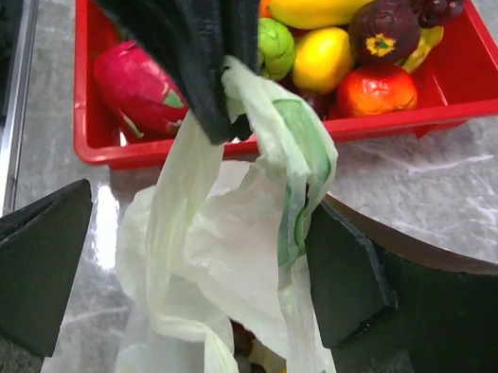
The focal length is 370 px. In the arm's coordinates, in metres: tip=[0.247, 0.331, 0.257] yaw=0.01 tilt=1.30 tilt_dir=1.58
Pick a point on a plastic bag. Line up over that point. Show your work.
Plastic bag: pixel (211, 245)
Going straight down, the gripper lands at: (190, 194)
Offset right in the picture ≈ 0.010 m
Offset up in the picture ≈ -0.018 m
Picture right, in the arm's axes = (cos(yaw), sin(yaw)) = (cos(0.01), sin(0.01)) = (1.000, 0.010)
Picture up, in the arm's axes = (-sin(yaw), cos(yaw)) = (-0.010, 1.000)
Move = offset right × picture right + offset up × picture up = 0.010 × (1.000, 0.010) + (-0.018) × (-0.010, 1.000) = (0.010, -0.018) m
Goal = tip + move = (0.247, 0.331) + (0.010, -0.018) = (0.257, 0.313) m
Length of the move = √(0.010² + (-0.018)²) = 0.021 m
Lined up before moving (within 0.02 m)? 0.021 ≥ 0.02, so no
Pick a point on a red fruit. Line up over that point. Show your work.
Red fruit: pixel (146, 102)
Going straight down, the gripper lands at: (190, 194)
Offset right in the picture ≈ -0.049 m
Offset up in the picture ≈ 0.137 m
Picture right, in the arm's axes = (cos(yaw), sin(yaw)) = (cos(0.01), sin(0.01)) = (1.000, 0.010)
Picture up, in the arm's axes = (-sin(yaw), cos(yaw)) = (-0.010, 1.000)
Move = offset right × picture right + offset up × picture up = -0.049 × (1.000, 0.010) + 0.137 × (-0.010, 1.000) = (-0.050, 0.137) m
Goal = tip + move = (0.247, 0.331) + (-0.050, 0.137) = (0.197, 0.468) m
Length of the move = √((-0.050)² + 0.137²) = 0.146 m
Lined up before moving (within 0.02 m)? 0.146 ≥ 0.02, so no
